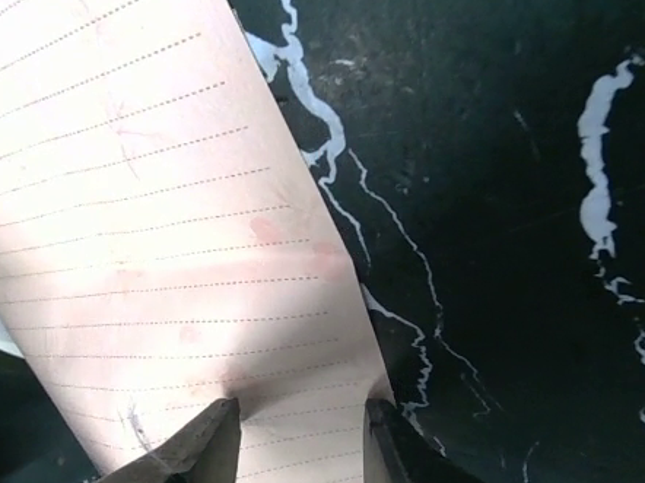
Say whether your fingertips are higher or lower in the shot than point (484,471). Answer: higher
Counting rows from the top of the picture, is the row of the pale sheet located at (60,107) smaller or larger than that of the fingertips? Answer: smaller
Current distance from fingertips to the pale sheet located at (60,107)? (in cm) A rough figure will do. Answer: roughly 8 centimetres
